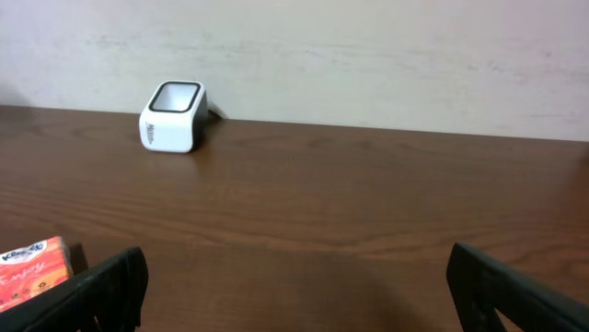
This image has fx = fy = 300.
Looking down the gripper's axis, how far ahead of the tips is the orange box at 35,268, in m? 0.120
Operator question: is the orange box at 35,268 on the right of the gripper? nope
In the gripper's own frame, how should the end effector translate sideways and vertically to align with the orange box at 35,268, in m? 0.220 left, 0.115 down
